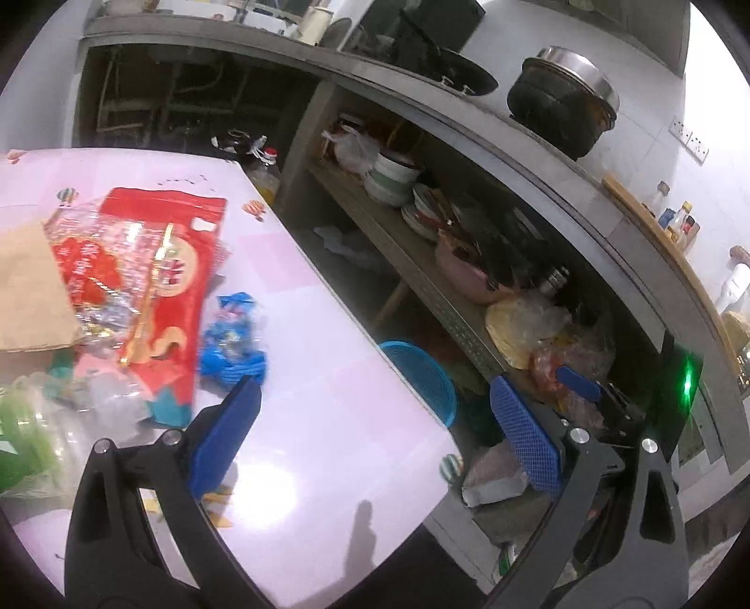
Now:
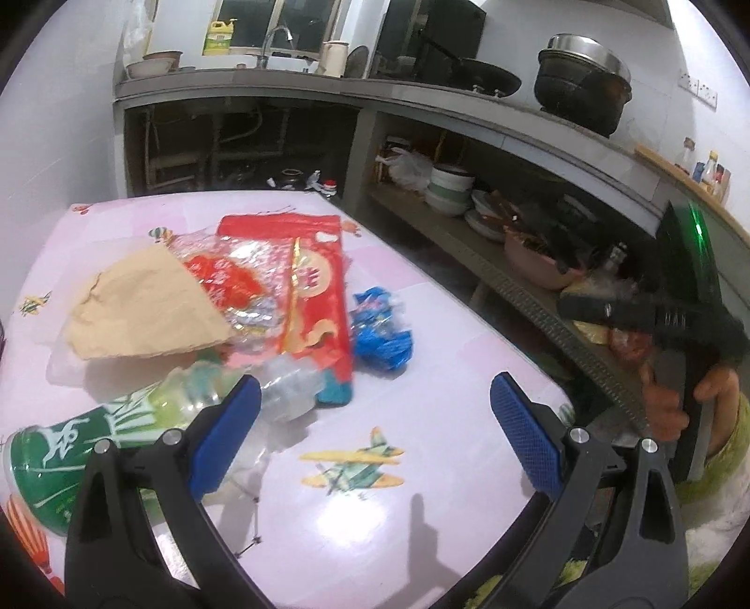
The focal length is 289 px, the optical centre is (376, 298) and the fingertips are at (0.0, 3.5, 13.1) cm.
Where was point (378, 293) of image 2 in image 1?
[242, 300]
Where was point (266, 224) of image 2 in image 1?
[148, 202]
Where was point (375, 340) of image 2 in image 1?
[218, 362]
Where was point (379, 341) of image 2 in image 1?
[223, 364]
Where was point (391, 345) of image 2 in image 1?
[235, 371]
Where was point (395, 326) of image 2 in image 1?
[248, 346]
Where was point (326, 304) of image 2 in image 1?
[182, 308]
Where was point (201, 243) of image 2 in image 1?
[80, 221]
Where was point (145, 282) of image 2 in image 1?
[16, 268]
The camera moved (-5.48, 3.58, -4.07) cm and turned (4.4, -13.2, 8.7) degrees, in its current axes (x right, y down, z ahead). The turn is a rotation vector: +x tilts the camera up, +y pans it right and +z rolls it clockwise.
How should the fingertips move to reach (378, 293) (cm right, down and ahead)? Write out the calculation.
Match in image 1: (242, 300)
Lens distortion: too large to triangulate
Depth by eye ≈ 26.8 cm
Right of the camera = (x − centre x) × depth / focal length = (378 − 376) × 26.8 / 289 = 0.2 cm
Down from the camera = (y − centre y) × depth / focal length = (293 − 298) × 26.8 / 289 = -0.5 cm
Offset = (right, down, depth) − fingertips = (0.2, -0.5, 26.8) − (0.0, 3.5, 13.1) = (0.2, -4.0, 13.7) cm
Between the fingers? no
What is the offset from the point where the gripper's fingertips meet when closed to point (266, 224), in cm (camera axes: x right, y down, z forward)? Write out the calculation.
Match in image 1: (148, 202)
Lens distortion: too large to triangulate
Depth by eye ≈ 28.5 cm
Right of the camera ≈ -11.8 cm
Down from the camera ≈ -7.9 cm
Offset = (right, down, depth) − fingertips = (-11.8, -7.9, 28.5) − (0.0, 3.5, 13.1) = (-11.8, -11.4, 15.4) cm
Between the fingers? no
